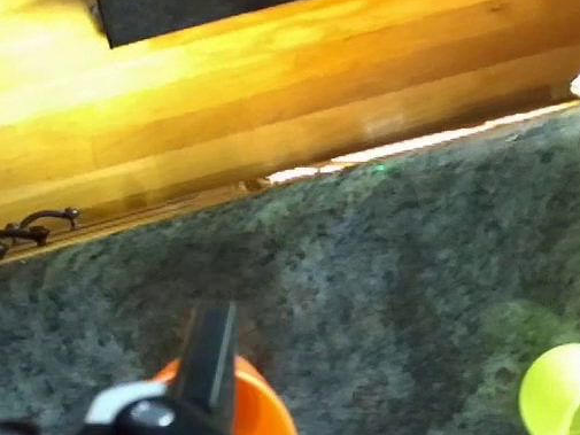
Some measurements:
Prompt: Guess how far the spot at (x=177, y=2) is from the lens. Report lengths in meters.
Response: 1.190 meters

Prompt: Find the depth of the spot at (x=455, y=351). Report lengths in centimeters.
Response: 44.2 centimeters

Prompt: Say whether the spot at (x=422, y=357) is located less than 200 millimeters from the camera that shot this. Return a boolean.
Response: false

